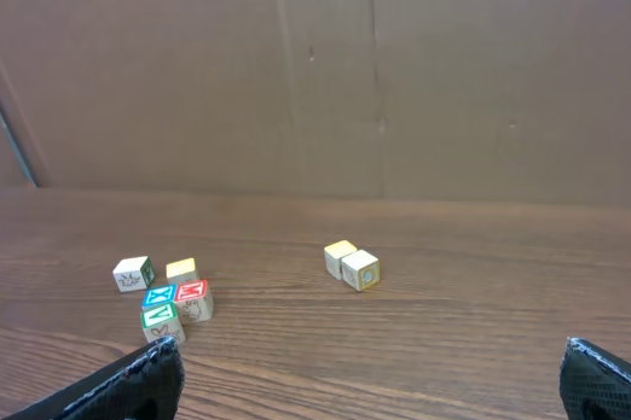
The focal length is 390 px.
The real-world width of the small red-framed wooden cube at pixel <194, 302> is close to 3.3 centimetres.
